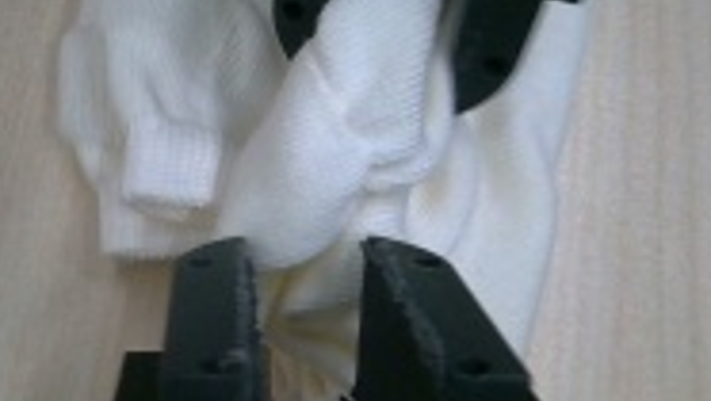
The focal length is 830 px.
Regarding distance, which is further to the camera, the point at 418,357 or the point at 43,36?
the point at 43,36

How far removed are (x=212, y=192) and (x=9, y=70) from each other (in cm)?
5.1

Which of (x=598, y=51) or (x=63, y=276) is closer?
(x=63, y=276)

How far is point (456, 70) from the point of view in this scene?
116mm

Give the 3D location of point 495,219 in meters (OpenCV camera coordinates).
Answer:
(0.018, 0.003, 0.117)

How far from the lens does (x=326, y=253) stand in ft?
0.322

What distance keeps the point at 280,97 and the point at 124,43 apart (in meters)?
0.043

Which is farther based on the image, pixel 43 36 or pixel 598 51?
pixel 598 51

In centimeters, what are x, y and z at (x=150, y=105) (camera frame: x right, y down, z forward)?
(-2.8, -1.3, 11.3)

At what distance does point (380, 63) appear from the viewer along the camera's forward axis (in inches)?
4.12

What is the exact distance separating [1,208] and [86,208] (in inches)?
0.52

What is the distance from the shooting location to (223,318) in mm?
78

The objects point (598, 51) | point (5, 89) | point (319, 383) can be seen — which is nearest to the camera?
point (319, 383)

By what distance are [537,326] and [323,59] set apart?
67 millimetres

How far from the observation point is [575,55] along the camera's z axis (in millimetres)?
144

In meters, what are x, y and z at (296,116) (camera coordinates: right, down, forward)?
(-0.007, -0.009, 0.095)

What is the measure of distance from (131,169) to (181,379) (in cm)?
4.3

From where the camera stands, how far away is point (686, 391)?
150mm

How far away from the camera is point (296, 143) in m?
0.092

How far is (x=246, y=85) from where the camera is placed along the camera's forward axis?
0.127 metres

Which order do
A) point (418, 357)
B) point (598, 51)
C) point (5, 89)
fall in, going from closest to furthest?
point (418, 357) → point (5, 89) → point (598, 51)

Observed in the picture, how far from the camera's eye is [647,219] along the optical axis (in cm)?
15.8
